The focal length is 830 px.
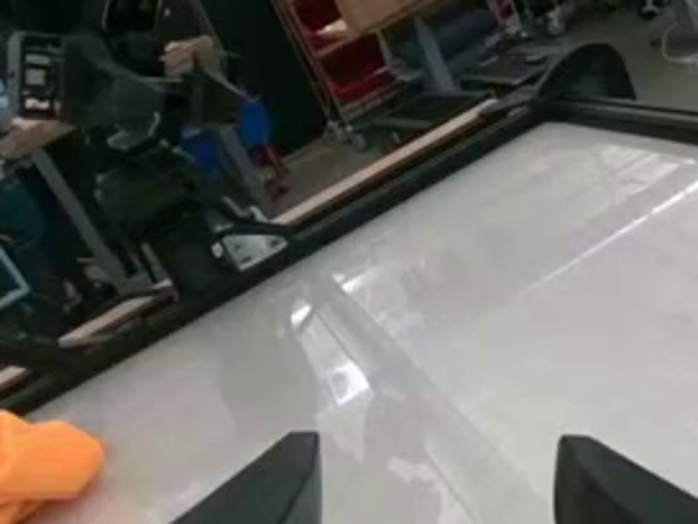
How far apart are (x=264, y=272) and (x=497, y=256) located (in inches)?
10.27

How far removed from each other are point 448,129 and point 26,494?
561mm

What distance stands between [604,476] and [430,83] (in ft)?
11.526

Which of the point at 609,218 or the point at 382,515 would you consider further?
the point at 609,218

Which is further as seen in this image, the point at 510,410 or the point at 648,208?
the point at 648,208

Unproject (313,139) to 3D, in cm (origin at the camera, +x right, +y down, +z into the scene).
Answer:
(-18.2, -62.7, 435.0)

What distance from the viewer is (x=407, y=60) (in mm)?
3674

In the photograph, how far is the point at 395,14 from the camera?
10.172ft

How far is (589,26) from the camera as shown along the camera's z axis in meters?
4.231

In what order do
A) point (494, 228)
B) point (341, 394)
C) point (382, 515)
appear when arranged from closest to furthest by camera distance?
1. point (382, 515)
2. point (341, 394)
3. point (494, 228)

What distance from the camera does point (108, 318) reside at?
827mm

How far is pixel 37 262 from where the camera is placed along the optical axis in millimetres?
2701

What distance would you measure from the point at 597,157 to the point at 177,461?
403 mm

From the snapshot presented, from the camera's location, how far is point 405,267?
25.79 inches

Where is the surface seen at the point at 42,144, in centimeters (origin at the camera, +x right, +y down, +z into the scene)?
(-87.5, -33.2, 240.9)

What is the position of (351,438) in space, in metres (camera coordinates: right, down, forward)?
(0.002, 0.100, 0.463)

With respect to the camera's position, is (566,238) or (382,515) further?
(566,238)

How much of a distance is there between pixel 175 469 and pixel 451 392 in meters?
0.192

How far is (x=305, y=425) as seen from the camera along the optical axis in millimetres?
500

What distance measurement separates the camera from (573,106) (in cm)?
77.3

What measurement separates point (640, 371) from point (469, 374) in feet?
0.333

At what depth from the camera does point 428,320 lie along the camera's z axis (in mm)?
552

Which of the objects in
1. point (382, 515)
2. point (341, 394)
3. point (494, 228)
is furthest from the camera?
point (494, 228)
